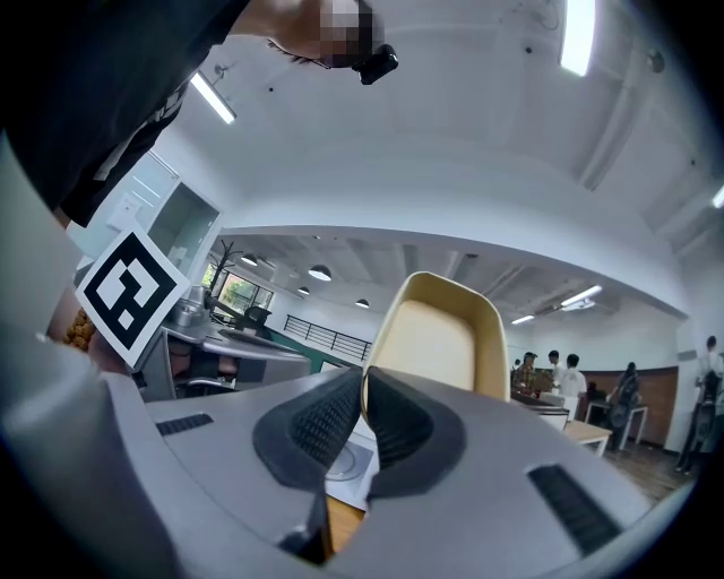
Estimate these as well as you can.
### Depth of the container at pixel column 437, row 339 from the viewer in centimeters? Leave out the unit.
15.8

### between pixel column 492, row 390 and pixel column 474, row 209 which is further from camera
pixel column 474, row 209

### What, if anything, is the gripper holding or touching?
The gripper is holding a pale yellow, tray-like container by its edge.

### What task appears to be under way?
Picking up or moving a yellow container

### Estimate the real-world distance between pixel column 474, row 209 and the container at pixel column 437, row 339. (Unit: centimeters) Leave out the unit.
183.4

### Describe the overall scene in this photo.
A fisheye view looks past a grey gripper with black textured fingers, which pinches a pale yellow tray-like container. Around it is a bright indoor space with white walls, ceiling lights, desks and several people in the background on the right. A person in dark clothing leans in at the upper left, near a black-and-white square marker.

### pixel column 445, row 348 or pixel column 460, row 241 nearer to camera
pixel column 445, row 348

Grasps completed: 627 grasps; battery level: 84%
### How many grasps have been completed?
627 grasps have been completed.

